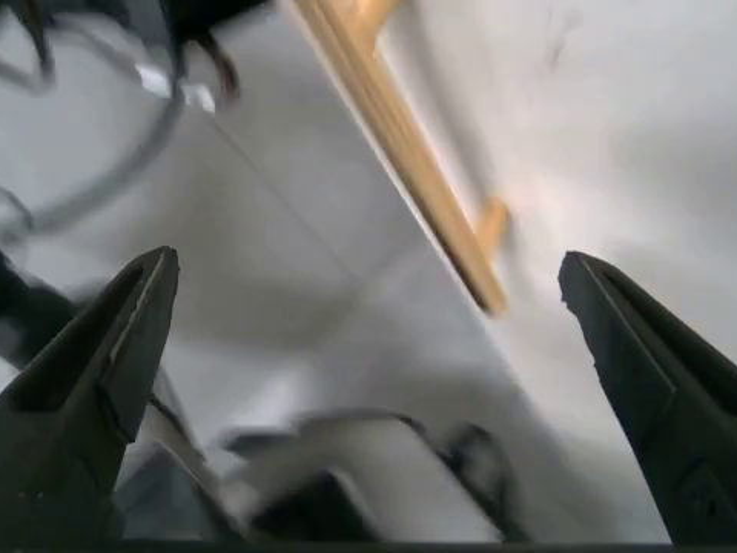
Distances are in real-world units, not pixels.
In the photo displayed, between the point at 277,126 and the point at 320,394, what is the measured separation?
1.646 ft

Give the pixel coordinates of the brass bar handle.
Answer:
(423, 169)

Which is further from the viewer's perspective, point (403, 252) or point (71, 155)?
point (403, 252)

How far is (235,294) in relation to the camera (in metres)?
0.819

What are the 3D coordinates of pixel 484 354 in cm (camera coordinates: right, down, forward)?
(18.4, 12.4, 82.3)

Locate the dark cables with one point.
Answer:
[123, 175]

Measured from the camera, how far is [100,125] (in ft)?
1.874

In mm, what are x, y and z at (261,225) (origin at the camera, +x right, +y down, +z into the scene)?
(-166, -80, 769)

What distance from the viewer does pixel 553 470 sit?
0.690 metres

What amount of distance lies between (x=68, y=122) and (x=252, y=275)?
1.155 ft

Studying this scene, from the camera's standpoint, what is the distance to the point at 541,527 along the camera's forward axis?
0.664 m

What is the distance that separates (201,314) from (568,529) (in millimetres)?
605

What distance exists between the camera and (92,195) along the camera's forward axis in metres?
0.613

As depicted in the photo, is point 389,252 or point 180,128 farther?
point 389,252

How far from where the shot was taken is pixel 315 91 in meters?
0.692

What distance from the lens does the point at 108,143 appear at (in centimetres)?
58.8

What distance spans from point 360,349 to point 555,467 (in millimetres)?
390

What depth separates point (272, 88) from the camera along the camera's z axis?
0.658 meters
